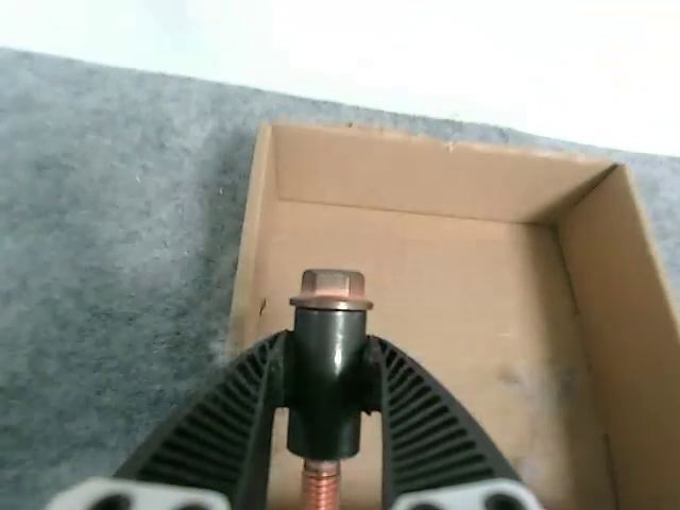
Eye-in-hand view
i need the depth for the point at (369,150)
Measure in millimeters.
194 mm
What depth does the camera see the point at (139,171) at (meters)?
0.224 m
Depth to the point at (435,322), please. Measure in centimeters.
20.9 cm
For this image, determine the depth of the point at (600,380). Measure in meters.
0.192 m
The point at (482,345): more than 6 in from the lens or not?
yes
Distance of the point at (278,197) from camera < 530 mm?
yes
